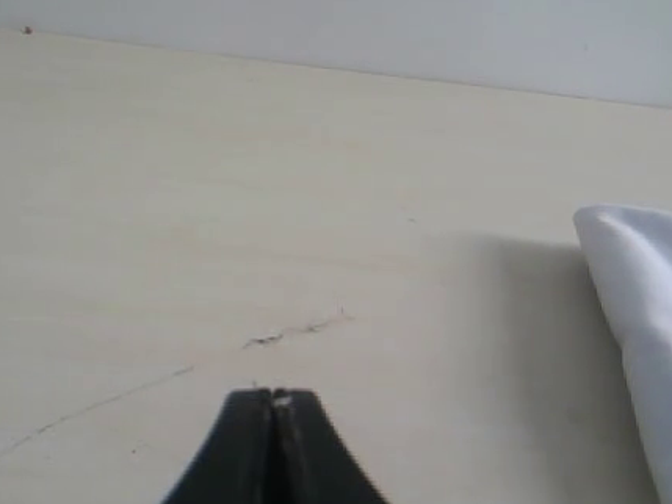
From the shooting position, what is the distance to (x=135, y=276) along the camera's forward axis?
0.406 metres

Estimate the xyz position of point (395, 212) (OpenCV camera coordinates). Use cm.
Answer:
(3.8, -2.6, 49.6)

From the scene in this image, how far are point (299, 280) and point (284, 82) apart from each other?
26.4 centimetres

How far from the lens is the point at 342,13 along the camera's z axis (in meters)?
0.644

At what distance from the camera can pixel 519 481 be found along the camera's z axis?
1.100 ft

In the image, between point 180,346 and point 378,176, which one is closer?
point 180,346

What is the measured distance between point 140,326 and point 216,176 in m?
0.153

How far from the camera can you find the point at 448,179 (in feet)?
1.772

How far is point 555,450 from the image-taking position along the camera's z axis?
1.160ft

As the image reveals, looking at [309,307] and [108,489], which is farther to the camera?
[309,307]

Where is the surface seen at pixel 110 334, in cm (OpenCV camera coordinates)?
(-11.0, 4.0, 36.8)

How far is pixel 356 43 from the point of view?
2.166 ft

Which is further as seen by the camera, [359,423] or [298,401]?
[359,423]

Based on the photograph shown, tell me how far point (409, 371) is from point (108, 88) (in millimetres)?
343

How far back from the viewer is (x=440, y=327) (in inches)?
16.15

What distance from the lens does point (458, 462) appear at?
0.338 metres

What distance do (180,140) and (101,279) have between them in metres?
0.162
